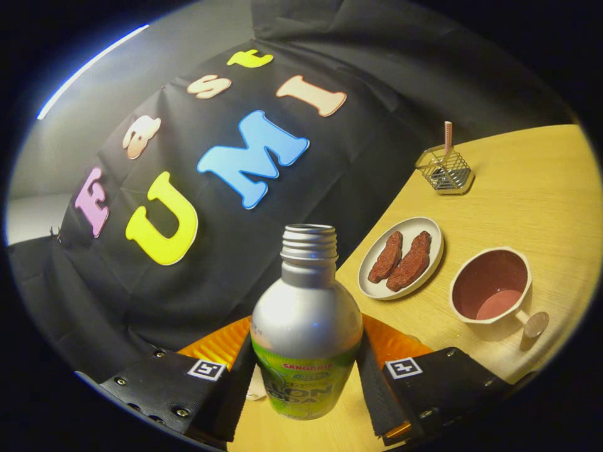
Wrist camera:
What's the depth to point (279,373)? Reply in plain English. The distance from the camera to point (279,373) comes out to 0.084 meters.
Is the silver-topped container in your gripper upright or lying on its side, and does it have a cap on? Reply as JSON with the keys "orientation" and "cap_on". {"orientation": "upright", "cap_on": false}
Need depth of point (240,143) from the camera. Reply in plain English. From the lens, point (240,143) is about 0.619 meters away.
What is the Euclidean distance between point (296,322) and the bottle located at (306,326)? Reply in plain English. The distance separating point (296,322) and the bottle located at (306,326) is roughly 0.005 meters.
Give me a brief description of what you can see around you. Your gripper is holding a silver and green bottle in front of a light wooden table. On the table are a white plate of brown food, a pot with a reddish inside and a handle, and a small wire basket. Behind it hangs a black cloth decorated with big colourful letters.
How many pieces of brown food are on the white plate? There are two pieces of brown food on the plate.
ok so point (284,194) and the bottle located at (306,326), which one is further away from the camera in this shot
Reply in plain English. Between point (284,194) and the bottle located at (306,326), the more distant from the lens is point (284,194).
